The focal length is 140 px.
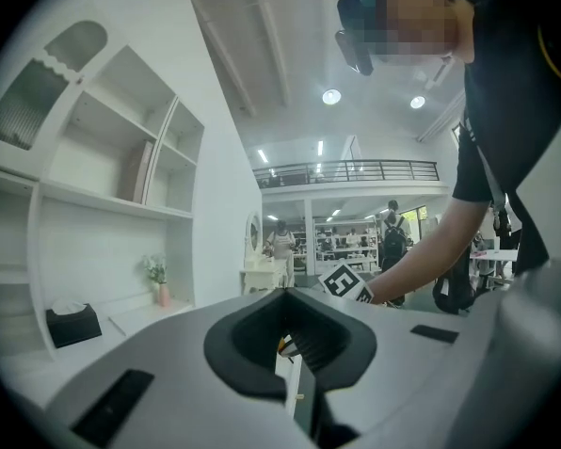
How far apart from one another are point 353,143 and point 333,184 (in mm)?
1988

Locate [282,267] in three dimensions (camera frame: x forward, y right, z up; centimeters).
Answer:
(225.9, 3.8, -70.6)

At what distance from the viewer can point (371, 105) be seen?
3.434 meters

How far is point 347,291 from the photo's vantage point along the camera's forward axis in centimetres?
20.6

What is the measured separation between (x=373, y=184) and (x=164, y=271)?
16.187 ft

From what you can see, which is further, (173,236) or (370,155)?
(370,155)

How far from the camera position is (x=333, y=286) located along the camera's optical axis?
0.751 feet

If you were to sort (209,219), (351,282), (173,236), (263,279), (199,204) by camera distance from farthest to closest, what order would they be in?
(263,279) → (209,219) → (199,204) → (173,236) → (351,282)

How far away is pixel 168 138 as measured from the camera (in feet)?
2.394

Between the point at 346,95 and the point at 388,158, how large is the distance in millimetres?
2579

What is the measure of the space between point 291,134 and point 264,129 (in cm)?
95.0

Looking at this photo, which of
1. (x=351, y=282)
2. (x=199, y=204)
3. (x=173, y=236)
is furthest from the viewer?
(x=199, y=204)

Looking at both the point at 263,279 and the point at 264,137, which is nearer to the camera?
the point at 263,279

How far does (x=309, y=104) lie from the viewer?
12.304 feet

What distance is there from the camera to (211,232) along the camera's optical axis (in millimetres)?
1174

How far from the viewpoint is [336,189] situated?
159.55 inches

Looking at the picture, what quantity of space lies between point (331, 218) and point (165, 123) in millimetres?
5379

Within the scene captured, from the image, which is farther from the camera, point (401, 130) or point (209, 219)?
point (401, 130)

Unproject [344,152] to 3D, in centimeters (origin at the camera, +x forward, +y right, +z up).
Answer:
(458.2, 235.6, 264.1)

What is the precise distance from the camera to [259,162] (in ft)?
17.090

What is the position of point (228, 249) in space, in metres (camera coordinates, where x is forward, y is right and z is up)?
(1.489, -0.569, -0.279)

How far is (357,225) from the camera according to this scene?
15.766 feet

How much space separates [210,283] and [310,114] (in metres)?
5.320
